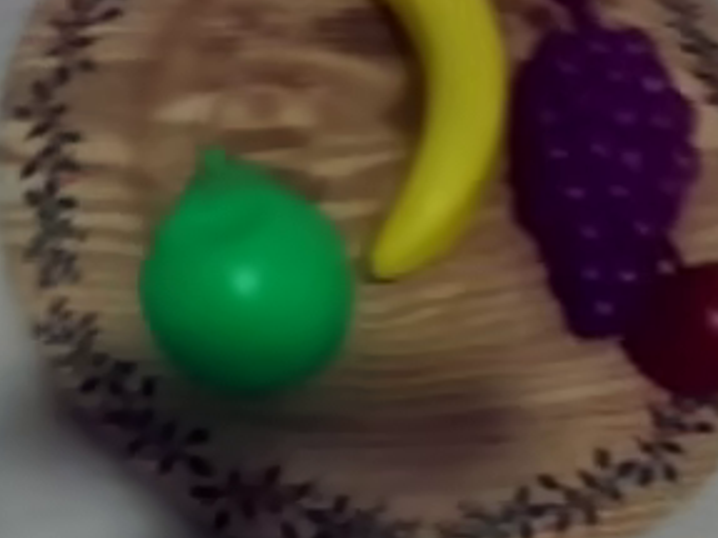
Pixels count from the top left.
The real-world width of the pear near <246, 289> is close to 6.5 cm.
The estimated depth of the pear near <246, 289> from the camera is 26.2 cm.
